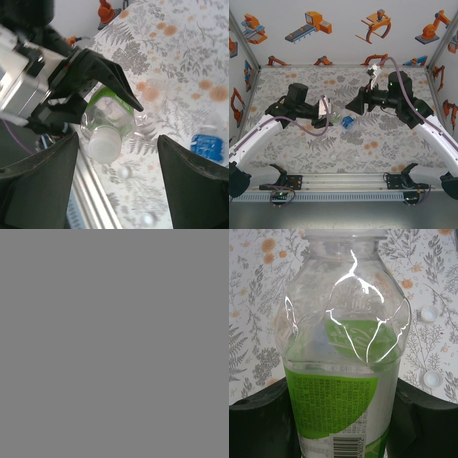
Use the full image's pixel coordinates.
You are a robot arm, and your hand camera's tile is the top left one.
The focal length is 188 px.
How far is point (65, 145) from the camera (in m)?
0.116
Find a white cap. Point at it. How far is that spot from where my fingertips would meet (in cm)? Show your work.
Where the fingertips would meet: pixel (117, 137), depth ≈ 14.9 cm
White cap: pixel (104, 142), depth ≈ 17.7 cm
Forward = object depth - fingertip depth = 17.7 - 14.9 = 2.8 cm
Right of the fingertips ≈ -1.2 cm
Down from the fingertips ≈ 0.8 cm
Straight-line distance = √(forward² + right² + down²) = √(2.8² + (-1.2)² + 0.8²) = 3.1 cm
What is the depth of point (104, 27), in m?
0.801
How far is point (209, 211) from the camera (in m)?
0.065
